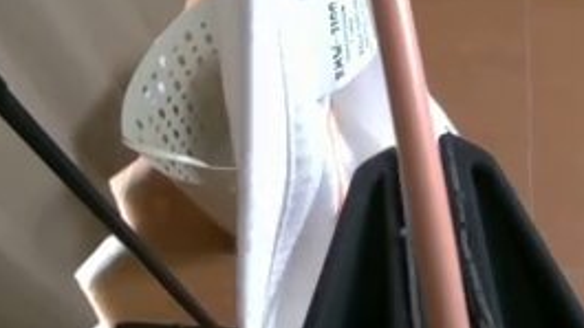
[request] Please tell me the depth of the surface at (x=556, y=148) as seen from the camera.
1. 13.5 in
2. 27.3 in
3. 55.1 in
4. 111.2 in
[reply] 3. 55.1 in
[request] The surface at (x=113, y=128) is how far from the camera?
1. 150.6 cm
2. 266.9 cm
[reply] 1. 150.6 cm
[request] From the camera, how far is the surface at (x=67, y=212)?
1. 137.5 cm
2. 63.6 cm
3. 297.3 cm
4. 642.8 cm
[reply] 1. 137.5 cm
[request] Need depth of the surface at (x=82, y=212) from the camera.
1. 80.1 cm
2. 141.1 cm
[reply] 2. 141.1 cm
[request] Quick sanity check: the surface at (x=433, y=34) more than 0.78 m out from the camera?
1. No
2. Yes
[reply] 2. Yes
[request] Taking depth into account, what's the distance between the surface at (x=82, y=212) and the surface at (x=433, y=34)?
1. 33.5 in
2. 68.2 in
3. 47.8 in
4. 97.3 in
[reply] 1. 33.5 in
